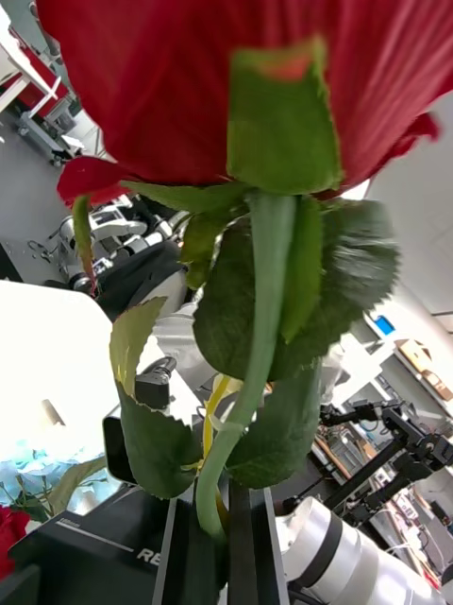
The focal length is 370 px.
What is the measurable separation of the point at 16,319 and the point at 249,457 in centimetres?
67.7

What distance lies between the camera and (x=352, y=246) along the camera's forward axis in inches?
2.77

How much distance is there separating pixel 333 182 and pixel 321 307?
0.022 m

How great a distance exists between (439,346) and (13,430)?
573.3cm

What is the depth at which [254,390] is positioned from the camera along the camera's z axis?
7.4 cm

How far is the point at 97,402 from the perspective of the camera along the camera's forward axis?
2.213 ft

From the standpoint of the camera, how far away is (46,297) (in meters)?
0.798

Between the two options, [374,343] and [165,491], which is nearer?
[165,491]

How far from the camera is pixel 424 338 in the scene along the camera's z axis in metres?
5.263

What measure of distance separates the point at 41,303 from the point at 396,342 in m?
5.462

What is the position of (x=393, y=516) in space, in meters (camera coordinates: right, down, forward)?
(1.309, 1.662, 2.844)

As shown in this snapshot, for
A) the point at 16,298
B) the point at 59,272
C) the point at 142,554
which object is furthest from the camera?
the point at 59,272

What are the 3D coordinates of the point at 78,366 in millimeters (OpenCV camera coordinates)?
(-279, 122, 708)

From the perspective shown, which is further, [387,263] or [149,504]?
[149,504]

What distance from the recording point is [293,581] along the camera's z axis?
0.286 m

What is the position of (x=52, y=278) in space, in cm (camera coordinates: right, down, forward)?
(-107.2, -15.1, 229.9)

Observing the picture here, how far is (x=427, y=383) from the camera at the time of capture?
16.382 feet

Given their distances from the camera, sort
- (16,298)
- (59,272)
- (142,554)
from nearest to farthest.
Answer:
1. (142,554)
2. (16,298)
3. (59,272)

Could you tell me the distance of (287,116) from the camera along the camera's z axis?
55 mm

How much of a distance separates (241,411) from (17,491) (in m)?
0.371

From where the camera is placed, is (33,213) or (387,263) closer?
(387,263)

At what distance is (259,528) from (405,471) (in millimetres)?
1079

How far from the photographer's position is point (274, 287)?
0.068 m
